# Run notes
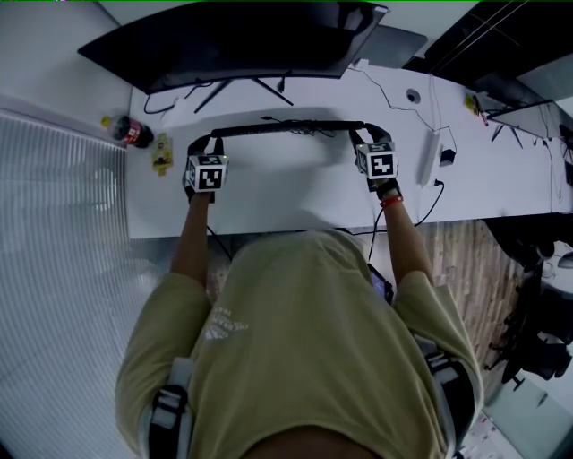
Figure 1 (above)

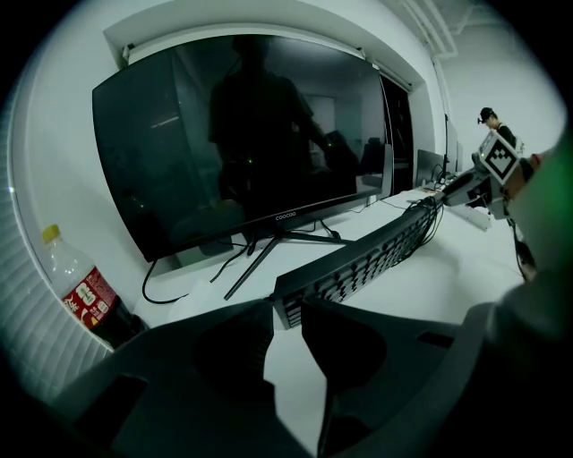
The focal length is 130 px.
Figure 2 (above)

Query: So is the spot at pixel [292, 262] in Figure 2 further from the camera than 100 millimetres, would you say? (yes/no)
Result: Yes
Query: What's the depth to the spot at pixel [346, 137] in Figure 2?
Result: 241 millimetres
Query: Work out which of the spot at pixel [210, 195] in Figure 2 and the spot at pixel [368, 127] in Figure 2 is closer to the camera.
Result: The spot at pixel [210, 195] in Figure 2
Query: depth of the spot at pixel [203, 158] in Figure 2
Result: 181 millimetres
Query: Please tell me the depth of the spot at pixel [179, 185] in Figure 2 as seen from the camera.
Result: 184 millimetres
